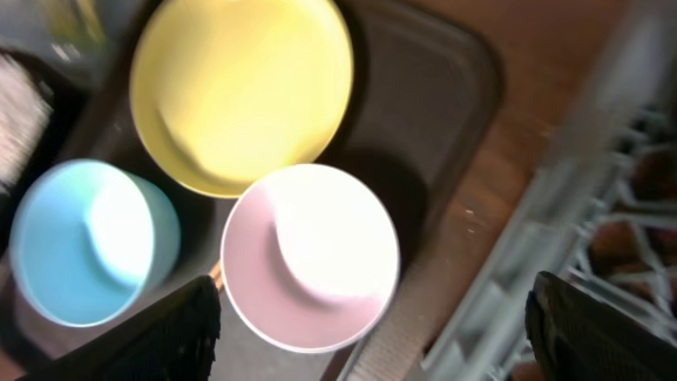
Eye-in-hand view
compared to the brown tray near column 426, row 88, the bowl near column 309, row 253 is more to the left in this shot.
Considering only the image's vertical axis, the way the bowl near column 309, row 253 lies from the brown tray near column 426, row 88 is down.
